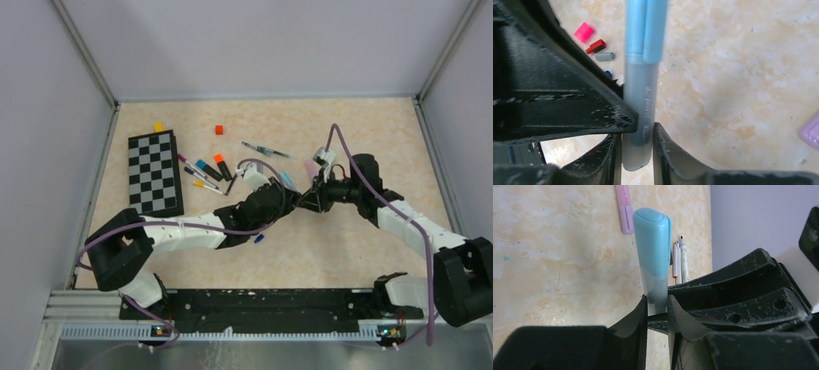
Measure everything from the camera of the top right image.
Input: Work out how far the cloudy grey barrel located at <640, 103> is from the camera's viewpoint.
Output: approx. 11.8 centimeters
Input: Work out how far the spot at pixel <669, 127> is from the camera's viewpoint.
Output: approx. 25.8 centimeters
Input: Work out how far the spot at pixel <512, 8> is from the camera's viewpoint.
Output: approx. 8.5 centimeters
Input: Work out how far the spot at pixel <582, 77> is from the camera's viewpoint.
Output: approx. 10.1 centimeters
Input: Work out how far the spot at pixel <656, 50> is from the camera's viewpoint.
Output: approx. 11.0 centimeters
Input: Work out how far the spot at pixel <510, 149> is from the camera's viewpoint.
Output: approx. 34.1 centimeters
